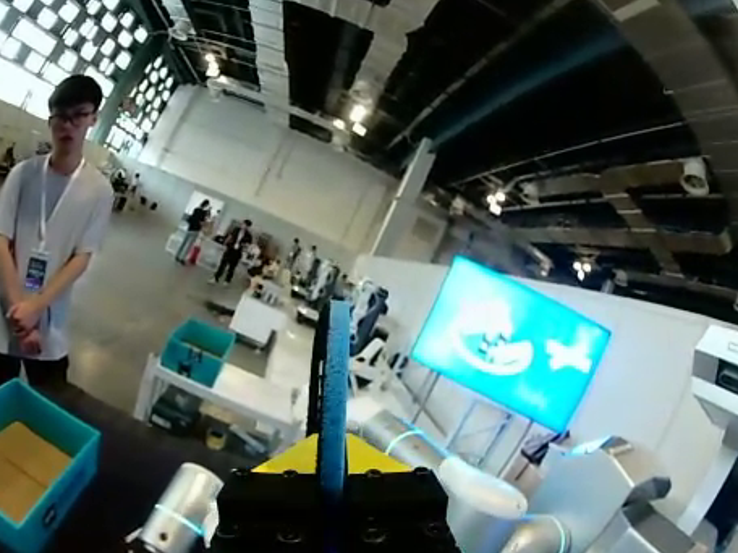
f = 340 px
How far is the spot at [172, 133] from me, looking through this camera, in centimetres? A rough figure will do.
Its depth is about 749 centimetres.
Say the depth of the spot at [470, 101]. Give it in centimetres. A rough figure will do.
The depth is 494 centimetres.
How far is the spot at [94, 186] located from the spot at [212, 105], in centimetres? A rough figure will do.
My estimate is 861 centimetres.
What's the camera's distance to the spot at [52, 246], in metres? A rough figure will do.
Roughly 0.76 metres.
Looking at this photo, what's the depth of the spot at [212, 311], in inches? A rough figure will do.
189 inches or so.
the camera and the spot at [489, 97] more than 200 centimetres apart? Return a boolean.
true
